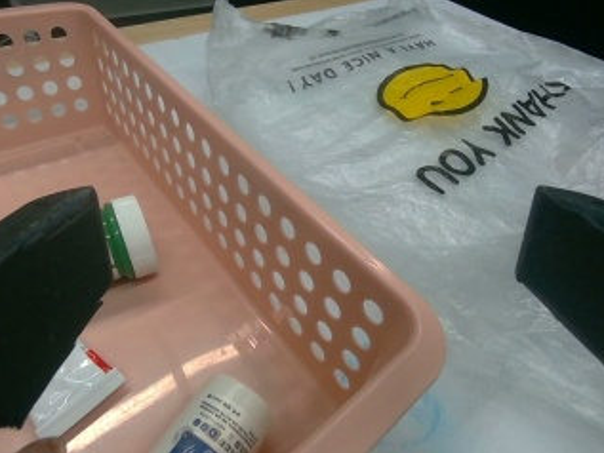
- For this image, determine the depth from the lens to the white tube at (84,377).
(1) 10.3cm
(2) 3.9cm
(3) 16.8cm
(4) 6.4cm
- (3) 16.8cm
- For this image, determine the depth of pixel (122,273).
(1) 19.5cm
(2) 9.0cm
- (1) 19.5cm
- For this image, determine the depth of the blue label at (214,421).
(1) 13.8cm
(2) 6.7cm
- (1) 13.8cm
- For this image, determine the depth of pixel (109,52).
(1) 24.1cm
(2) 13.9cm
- (1) 24.1cm
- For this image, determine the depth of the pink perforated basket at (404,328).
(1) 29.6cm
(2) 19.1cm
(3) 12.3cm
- (3) 12.3cm
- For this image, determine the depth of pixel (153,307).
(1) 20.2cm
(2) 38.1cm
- (1) 20.2cm
